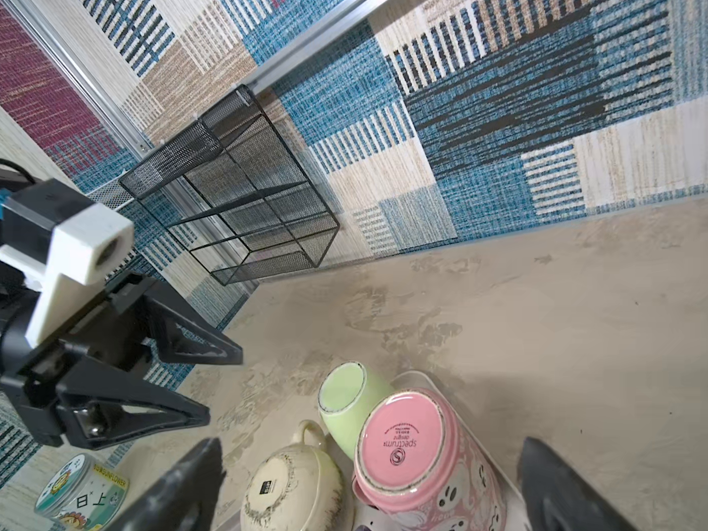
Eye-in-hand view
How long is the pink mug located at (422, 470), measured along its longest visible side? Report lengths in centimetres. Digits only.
13.6
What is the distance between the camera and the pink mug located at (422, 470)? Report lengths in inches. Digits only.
9.0
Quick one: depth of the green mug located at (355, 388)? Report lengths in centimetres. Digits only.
33.2
